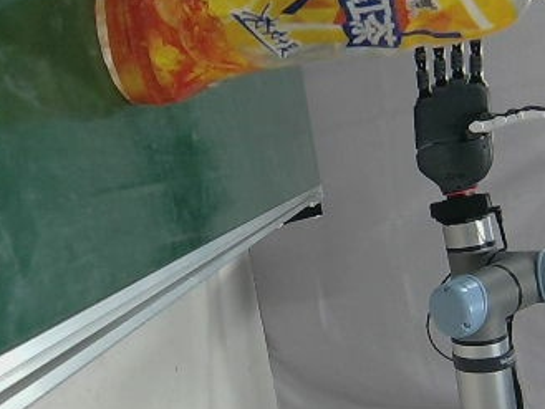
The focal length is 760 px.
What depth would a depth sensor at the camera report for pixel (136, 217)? 36.1 centimeters
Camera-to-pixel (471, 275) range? 104.5 centimeters
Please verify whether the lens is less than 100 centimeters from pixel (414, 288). no
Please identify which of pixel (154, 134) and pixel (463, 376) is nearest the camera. pixel (154, 134)
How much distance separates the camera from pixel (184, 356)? 103.1 centimeters
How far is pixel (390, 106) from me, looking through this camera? 150.6 centimeters
